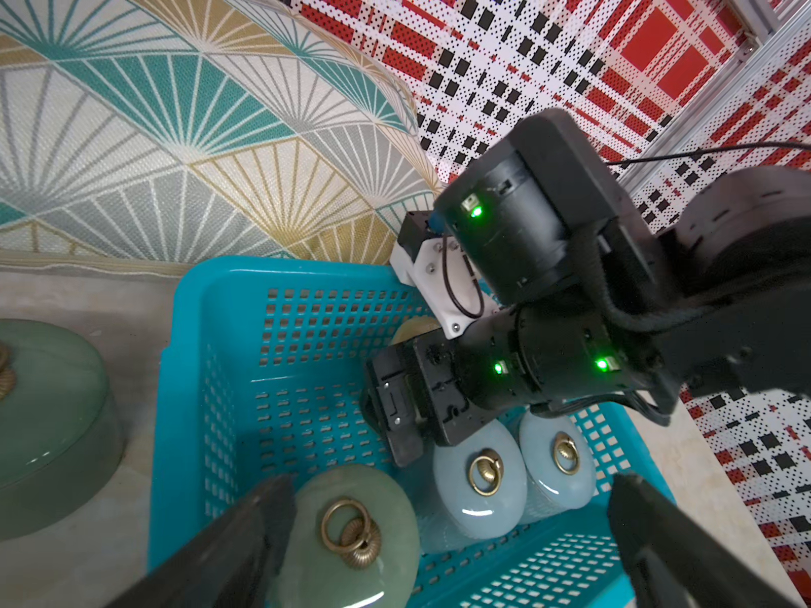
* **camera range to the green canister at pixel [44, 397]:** 15.4 cm
